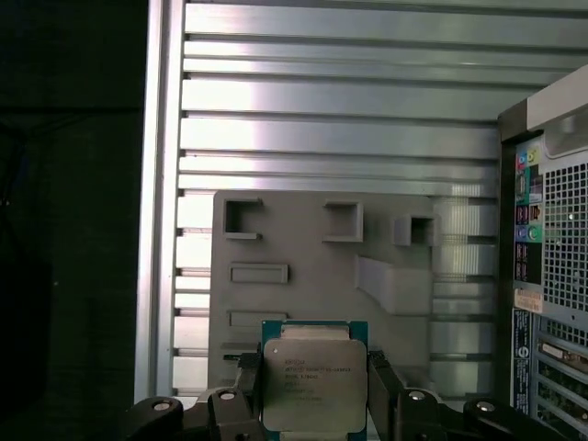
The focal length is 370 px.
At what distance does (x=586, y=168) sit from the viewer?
0.885 feet

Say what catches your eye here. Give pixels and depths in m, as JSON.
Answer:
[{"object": "cpu", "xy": [314, 380], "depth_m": 0.149}]

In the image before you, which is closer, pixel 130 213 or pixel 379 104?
pixel 379 104

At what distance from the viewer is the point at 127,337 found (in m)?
1.185

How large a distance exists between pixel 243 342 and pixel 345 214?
0.161 m

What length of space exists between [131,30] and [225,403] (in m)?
1.408

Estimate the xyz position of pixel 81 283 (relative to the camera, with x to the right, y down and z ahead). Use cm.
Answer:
(-69.5, 19.5, 119.1)

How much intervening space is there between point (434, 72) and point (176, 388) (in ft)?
1.359

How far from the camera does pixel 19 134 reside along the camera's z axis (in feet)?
3.604

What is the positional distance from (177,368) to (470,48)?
0.444m

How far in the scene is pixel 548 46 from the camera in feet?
1.227

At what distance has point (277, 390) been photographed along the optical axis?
0.492ft

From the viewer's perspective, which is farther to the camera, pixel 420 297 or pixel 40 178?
pixel 40 178

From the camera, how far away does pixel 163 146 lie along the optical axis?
0.372 m

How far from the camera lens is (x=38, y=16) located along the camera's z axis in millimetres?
1207

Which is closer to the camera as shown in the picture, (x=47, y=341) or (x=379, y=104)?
(x=379, y=104)

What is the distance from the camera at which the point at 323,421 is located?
0.489ft

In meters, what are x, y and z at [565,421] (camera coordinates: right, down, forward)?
(0.235, 0.169, 0.310)
